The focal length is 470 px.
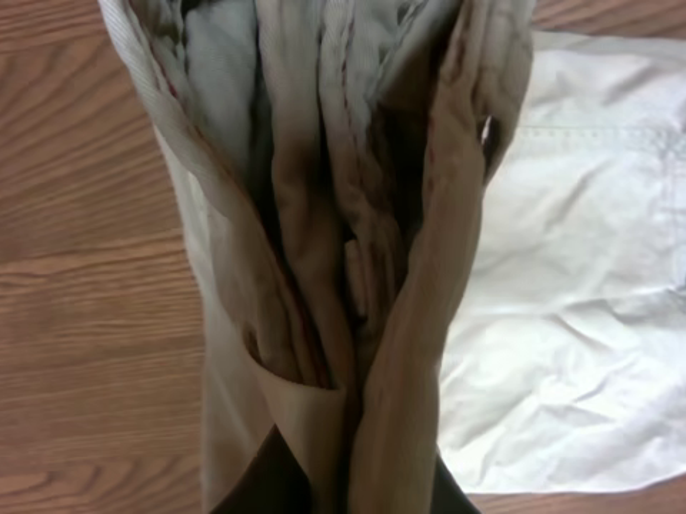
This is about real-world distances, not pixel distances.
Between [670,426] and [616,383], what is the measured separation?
1.94 inches

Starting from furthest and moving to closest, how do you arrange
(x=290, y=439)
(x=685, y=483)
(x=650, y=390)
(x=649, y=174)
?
1. (x=685, y=483)
2. (x=650, y=390)
3. (x=649, y=174)
4. (x=290, y=439)

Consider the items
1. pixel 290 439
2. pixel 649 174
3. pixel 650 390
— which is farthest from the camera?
pixel 650 390

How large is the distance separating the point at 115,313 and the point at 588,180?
0.315m

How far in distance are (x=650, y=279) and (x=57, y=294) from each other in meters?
0.387

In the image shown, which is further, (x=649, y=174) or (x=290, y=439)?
(x=649, y=174)

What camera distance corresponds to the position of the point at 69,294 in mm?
314

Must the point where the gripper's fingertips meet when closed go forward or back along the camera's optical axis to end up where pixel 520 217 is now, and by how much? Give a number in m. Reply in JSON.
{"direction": "forward", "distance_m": 0.187}

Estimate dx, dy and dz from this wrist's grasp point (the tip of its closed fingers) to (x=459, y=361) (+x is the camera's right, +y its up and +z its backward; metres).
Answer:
(0.076, -0.035, -0.209)

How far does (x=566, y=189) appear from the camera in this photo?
0.276 meters

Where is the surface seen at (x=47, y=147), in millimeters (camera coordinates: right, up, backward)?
(-183, 68, -289)

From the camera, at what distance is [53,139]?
0.943 feet

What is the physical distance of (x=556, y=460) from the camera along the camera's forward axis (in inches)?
12.36

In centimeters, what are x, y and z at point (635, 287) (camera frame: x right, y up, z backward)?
(18.5, -1.9, -28.8)

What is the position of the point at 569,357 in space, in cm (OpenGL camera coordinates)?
(14.9, -6.6, -30.1)

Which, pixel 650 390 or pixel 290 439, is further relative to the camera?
pixel 650 390

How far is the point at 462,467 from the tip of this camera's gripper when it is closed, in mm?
263

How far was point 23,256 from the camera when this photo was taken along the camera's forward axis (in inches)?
12.14

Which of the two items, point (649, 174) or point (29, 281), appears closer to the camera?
point (649, 174)

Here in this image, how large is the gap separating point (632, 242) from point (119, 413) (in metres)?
0.365

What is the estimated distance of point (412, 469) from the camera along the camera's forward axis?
2.53 inches

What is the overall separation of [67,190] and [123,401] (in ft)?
0.497

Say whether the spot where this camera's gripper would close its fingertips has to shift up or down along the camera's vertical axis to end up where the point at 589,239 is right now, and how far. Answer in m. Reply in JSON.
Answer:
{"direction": "up", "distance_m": 0.045}

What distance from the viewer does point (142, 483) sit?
1.146ft

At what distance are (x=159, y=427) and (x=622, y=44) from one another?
38.5 centimetres

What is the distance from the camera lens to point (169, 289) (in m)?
0.308

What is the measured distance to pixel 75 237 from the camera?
30.3 cm
